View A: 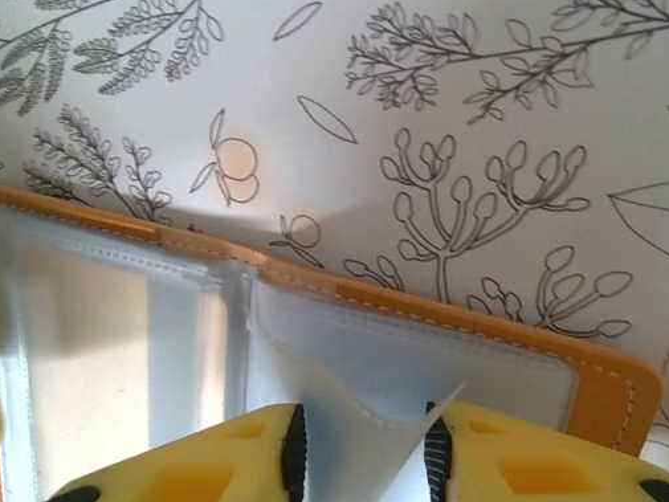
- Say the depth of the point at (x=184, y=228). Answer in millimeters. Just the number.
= 116
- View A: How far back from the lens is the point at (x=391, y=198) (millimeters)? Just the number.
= 97
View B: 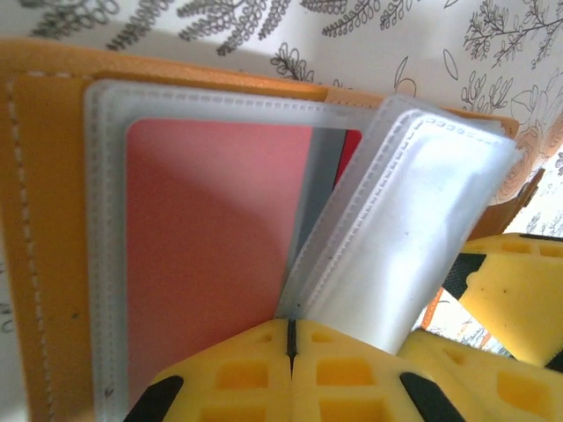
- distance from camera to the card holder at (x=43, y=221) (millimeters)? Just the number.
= 50
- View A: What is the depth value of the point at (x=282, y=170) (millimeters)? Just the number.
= 104
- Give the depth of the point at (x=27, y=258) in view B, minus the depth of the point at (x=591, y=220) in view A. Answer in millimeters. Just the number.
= -34
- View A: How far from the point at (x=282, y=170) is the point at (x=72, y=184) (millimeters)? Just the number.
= 56
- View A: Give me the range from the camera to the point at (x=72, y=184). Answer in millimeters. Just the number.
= 125
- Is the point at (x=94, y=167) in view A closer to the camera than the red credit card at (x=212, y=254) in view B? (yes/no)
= No
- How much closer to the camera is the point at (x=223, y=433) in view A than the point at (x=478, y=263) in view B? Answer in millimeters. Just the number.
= 59
